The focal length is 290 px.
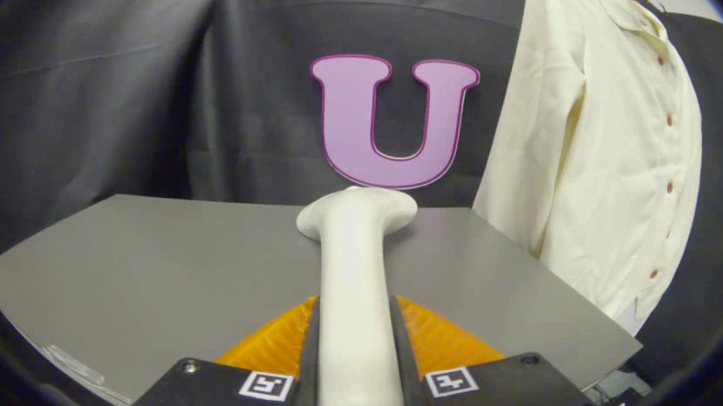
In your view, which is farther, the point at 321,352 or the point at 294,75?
the point at 294,75

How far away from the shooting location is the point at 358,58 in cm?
46.7

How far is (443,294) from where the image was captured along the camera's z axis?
0.176 meters

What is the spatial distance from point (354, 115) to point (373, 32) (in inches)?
7.58

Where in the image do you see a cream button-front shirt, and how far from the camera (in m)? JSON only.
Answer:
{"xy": [600, 141], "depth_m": 0.185}

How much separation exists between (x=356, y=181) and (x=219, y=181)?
0.274 metres

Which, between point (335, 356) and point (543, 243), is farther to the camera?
point (543, 243)

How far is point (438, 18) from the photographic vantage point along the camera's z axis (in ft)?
1.398

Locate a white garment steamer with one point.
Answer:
(356, 280)

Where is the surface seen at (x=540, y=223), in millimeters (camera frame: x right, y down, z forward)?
(166, 24, 228)

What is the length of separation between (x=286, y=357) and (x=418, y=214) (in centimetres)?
25.8

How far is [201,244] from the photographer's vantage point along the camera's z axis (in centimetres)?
22.4

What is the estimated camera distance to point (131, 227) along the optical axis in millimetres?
230

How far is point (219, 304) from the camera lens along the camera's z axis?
0.153 meters

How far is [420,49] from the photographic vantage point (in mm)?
454

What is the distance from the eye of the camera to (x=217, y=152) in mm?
471

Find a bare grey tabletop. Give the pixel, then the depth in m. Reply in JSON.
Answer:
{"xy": [146, 272], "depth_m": 0.167}

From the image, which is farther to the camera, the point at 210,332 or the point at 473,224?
the point at 473,224

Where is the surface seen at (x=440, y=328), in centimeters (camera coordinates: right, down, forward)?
(3.4, 6.4, 11.1)

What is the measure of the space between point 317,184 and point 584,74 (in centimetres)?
52.1
